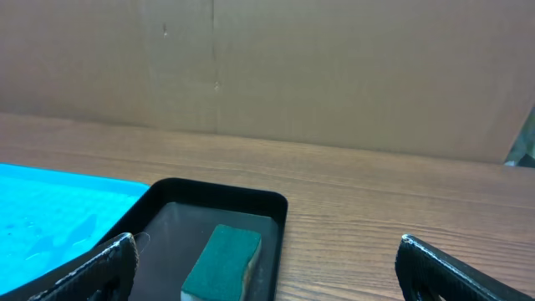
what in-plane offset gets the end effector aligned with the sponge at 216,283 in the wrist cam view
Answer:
46 millimetres to the left and 146 millimetres down.
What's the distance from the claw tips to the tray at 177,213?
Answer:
316 millimetres.
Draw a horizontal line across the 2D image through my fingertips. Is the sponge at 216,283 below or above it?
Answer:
Below.
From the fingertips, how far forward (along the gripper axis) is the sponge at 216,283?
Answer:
105 millimetres.
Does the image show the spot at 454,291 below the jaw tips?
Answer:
Yes.
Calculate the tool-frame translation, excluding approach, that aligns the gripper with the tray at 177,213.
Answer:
125 millimetres to the left and 169 millimetres down.
